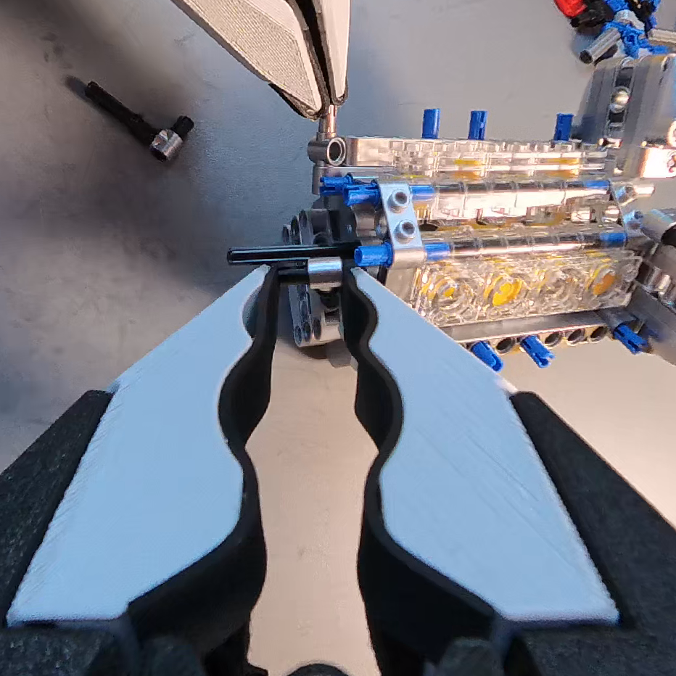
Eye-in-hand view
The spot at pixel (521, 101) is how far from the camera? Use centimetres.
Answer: around 24.8 cm
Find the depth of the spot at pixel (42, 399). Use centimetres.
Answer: around 16.1 cm
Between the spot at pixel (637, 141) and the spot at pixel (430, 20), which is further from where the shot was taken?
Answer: the spot at pixel (430, 20)
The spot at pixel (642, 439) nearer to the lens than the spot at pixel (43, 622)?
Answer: nope
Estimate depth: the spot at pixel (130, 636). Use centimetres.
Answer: around 6.2 cm
